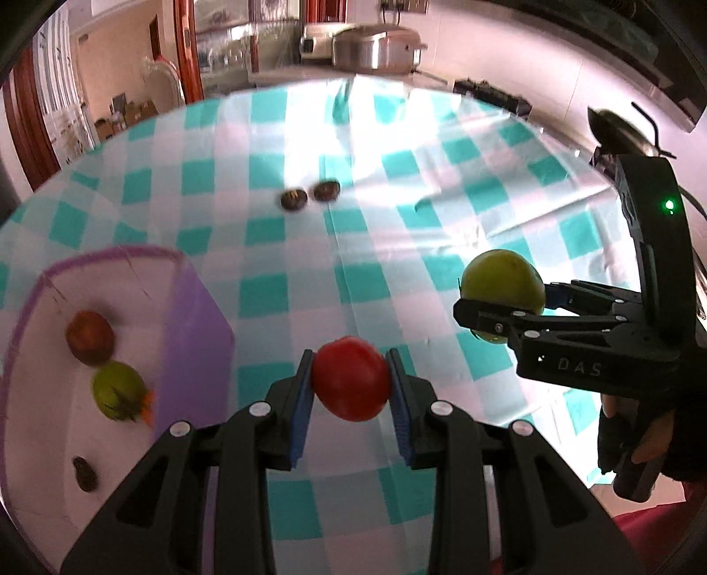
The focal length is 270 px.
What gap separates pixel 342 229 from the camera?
14.06 inches

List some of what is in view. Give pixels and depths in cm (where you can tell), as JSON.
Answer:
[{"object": "metal cooker", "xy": [376, 47]}, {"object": "red tomato", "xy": [351, 378], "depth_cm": 10.0}, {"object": "purple bin", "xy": [195, 327], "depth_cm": 16.9}, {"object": "red fruit", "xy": [89, 337]}, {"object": "teal-and-white checked cloth", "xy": [397, 212], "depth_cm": 38.5}, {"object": "small dark fruit", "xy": [85, 473]}]

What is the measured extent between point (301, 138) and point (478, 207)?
11.20 inches

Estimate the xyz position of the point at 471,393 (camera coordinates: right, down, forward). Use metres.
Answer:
(0.116, 0.097, 0.232)

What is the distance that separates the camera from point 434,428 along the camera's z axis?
7.1 cm

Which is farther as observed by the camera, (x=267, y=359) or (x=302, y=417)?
(x=267, y=359)

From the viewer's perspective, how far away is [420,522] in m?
0.160

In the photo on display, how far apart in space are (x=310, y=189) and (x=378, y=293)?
0.701 feet

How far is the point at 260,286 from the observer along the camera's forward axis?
295 millimetres

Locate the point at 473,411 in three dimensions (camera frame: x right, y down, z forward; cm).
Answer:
(11.5, 11.2, 22.1)

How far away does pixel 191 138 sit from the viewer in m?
0.313

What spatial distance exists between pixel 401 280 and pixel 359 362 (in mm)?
217

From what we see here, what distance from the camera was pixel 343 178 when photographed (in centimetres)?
41.0

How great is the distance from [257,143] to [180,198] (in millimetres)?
145

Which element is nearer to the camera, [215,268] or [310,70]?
[215,268]

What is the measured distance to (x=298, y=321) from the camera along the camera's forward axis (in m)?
0.271

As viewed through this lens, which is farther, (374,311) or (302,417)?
(374,311)

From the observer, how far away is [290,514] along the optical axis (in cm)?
16.2
